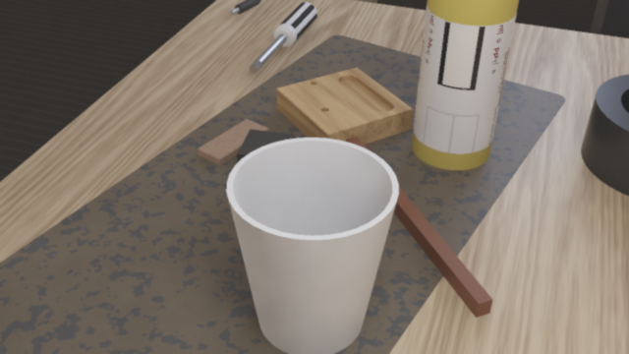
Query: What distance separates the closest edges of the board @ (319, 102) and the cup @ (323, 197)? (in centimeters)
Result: 13
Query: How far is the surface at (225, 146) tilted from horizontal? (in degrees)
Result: 0
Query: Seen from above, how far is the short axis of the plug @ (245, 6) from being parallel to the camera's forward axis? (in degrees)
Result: 56
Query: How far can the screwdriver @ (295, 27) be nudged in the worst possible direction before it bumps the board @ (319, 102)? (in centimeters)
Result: 5
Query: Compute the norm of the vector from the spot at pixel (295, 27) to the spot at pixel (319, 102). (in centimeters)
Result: 15
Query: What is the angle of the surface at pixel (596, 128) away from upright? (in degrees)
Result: 0
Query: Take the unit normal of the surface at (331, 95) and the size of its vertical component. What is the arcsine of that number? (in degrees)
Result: 90
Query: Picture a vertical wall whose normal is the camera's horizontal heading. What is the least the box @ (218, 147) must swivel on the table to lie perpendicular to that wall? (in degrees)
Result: 37
